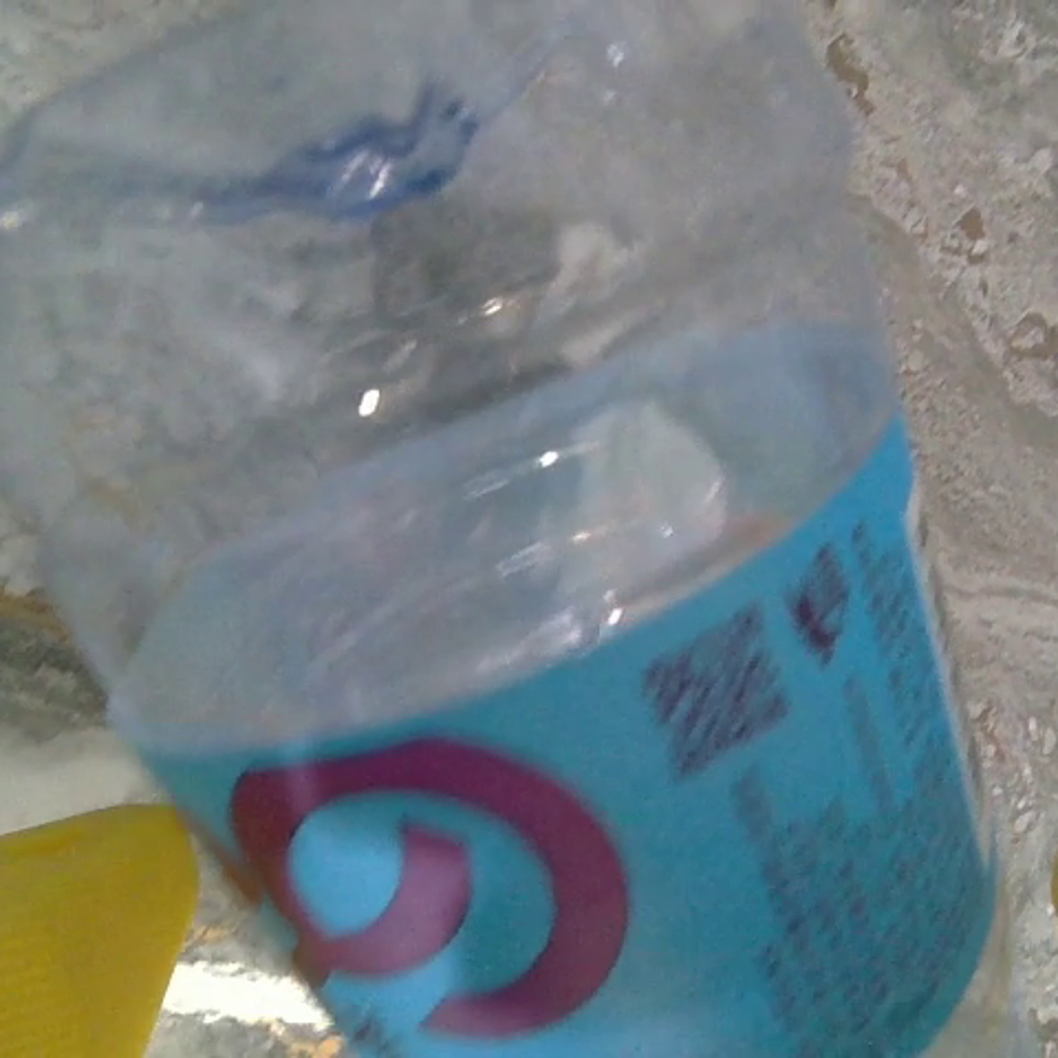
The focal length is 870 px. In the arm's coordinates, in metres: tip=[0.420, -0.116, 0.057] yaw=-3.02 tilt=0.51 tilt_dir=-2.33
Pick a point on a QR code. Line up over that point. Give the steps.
QR code: at (715, 693)
Where the gripper would land: (622, 855)
Gap right in the picture ≈ -0.010 m, after correcting for the viewing angle (in raw pixels, the point is right of the landing spot)
Gap up in the picture ≈ 0.029 m
Picture right, in the arm's axes = (cos(yaw), sin(yaw)) = (cos(-3.02), sin(-3.02)) = (-0.993, -0.121)
Picture up, in the arm's axes = (-sin(yaw), cos(yaw)) = (0.121, -0.993)
Move = gap right · picture right + gap up · picture up = -0.010 · (-0.993, -0.121) + 0.029 · (0.121, -0.993) = (0.013, -0.028) m
Target = tip + move = (0.420, -0.116) + (0.013, -0.028) = (0.433, -0.144) m
Length of the move = √(0.013² + (-0.028)²) = 0.031 m
Lined up before moving (within 0.02 m)? 0.031 ≥ 0.02, so no
